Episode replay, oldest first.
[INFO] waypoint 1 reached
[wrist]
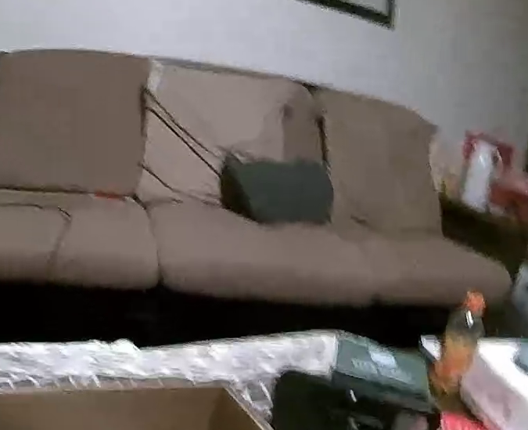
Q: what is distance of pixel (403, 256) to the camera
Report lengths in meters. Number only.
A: 1.52
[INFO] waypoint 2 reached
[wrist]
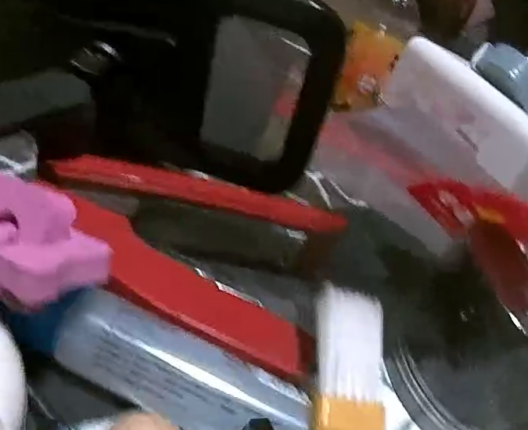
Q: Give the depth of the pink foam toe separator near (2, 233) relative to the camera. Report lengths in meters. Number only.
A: 0.11
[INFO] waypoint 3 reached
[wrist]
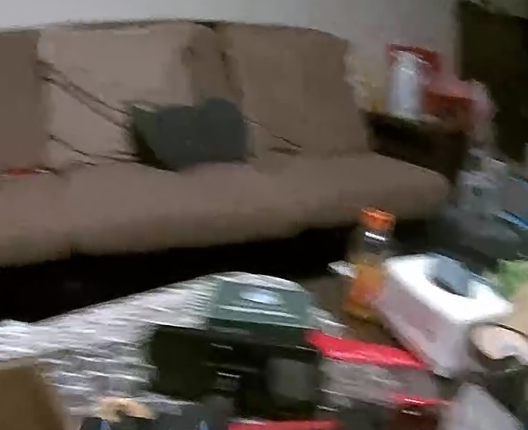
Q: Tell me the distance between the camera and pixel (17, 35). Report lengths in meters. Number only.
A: 1.44
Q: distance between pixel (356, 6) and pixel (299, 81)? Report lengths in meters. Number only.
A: 0.72
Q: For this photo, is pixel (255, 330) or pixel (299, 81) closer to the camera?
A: pixel (255, 330)
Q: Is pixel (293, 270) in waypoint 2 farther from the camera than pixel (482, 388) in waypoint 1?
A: nope
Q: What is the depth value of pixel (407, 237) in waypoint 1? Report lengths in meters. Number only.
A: 1.78
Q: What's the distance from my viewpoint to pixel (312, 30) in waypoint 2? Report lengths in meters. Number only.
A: 0.17
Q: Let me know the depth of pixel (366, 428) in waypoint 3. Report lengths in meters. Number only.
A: 0.48
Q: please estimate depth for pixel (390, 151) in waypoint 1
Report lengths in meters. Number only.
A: 1.92
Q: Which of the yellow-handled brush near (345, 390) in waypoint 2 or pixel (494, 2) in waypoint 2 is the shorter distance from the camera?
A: yellow-handled brush near (345, 390) in waypoint 2
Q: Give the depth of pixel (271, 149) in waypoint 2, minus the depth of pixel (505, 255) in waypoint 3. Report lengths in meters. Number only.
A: -0.63
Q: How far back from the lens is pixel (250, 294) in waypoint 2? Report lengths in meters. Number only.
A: 0.19
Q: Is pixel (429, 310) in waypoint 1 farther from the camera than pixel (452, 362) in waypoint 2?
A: yep
